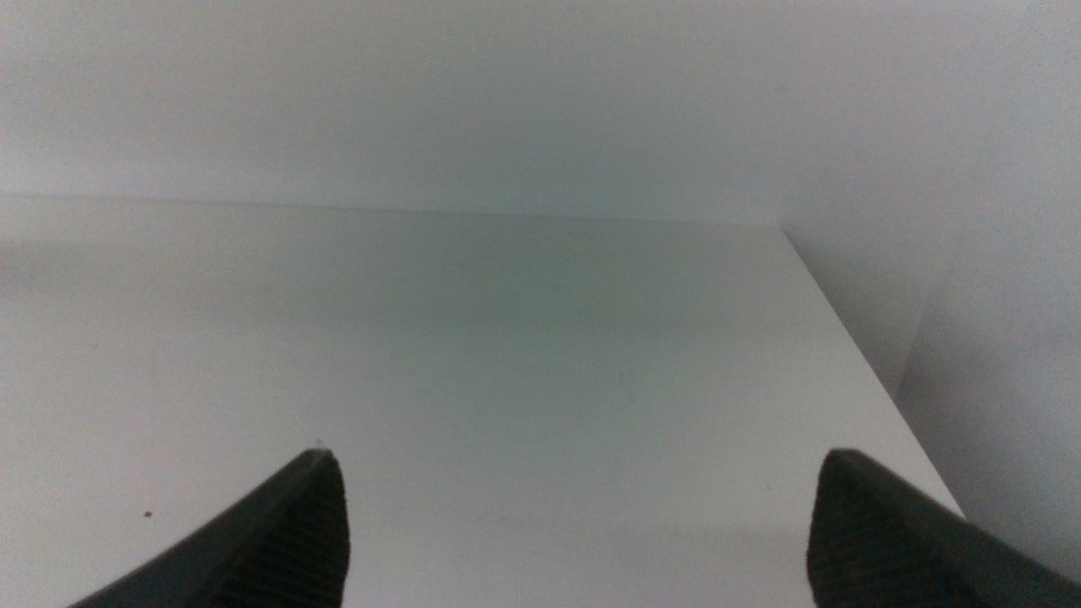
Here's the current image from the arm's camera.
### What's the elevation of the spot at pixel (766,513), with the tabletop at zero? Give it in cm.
Roughly 0.0cm

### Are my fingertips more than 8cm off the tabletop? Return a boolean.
True

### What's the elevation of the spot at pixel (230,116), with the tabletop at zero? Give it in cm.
Roughly 7.7cm

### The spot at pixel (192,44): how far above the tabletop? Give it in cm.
Roughly 13.0cm

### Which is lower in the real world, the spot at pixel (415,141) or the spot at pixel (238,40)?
The spot at pixel (415,141)

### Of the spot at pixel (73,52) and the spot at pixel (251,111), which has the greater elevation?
The spot at pixel (73,52)

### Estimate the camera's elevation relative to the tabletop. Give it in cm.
Roughly 24.2cm

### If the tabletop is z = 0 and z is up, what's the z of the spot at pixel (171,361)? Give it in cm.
Roughly 0.0cm

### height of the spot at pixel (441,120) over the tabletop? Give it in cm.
Roughly 8.1cm

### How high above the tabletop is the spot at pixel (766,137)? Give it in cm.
Roughly 7.8cm

